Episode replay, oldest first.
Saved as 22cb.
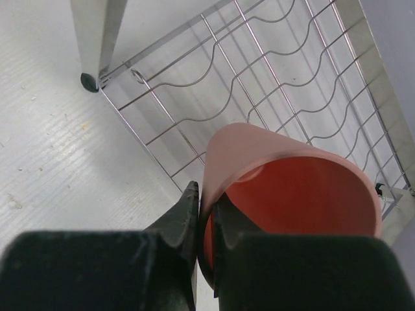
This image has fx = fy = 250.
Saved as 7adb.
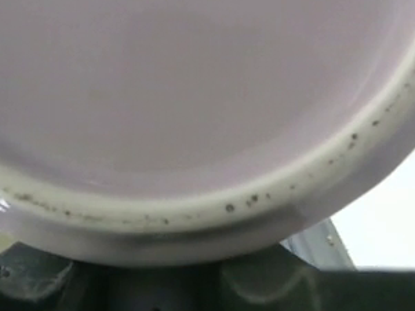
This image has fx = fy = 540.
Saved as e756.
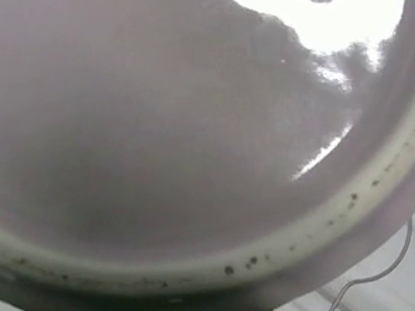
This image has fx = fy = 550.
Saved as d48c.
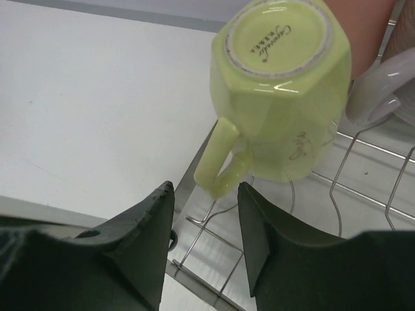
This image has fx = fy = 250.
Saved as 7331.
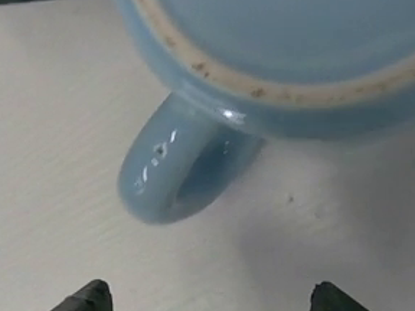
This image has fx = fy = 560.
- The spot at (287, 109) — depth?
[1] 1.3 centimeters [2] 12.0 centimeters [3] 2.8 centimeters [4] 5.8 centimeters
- 2
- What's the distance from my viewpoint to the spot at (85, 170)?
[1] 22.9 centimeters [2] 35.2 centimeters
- 1
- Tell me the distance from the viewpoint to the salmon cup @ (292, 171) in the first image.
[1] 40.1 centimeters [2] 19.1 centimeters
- 2
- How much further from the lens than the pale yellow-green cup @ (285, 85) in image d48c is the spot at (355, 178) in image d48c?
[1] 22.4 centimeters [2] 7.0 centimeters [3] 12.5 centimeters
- 3
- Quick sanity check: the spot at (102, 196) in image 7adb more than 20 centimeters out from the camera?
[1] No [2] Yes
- 1
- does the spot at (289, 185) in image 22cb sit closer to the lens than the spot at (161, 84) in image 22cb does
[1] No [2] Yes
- 2
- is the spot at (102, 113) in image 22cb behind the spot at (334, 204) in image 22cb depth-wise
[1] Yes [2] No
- 1
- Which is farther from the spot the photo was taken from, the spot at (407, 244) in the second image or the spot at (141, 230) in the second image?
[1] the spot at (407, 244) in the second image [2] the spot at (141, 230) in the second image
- 1
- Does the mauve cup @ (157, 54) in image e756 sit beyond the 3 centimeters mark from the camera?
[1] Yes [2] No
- 1
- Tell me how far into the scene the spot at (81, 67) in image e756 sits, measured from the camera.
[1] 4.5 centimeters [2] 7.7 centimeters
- 2
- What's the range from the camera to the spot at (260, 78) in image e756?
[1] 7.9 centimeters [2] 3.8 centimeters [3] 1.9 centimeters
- 1
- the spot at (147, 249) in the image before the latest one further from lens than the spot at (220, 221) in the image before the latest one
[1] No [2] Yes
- 1
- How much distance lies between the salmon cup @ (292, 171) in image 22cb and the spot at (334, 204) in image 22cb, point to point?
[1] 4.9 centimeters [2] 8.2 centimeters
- 1
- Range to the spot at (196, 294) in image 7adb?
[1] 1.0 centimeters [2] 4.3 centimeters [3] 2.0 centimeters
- 2
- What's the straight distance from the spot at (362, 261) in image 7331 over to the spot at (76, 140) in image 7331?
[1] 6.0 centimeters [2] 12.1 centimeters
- 2
